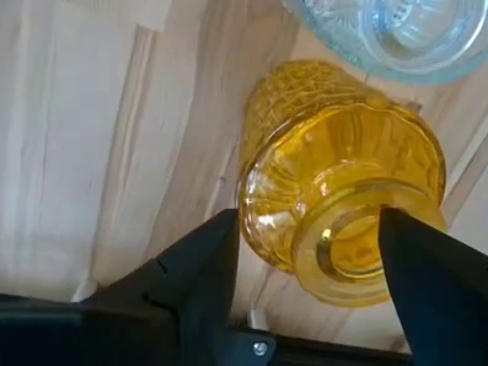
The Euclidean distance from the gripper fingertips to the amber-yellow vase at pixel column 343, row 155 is 2 cm.
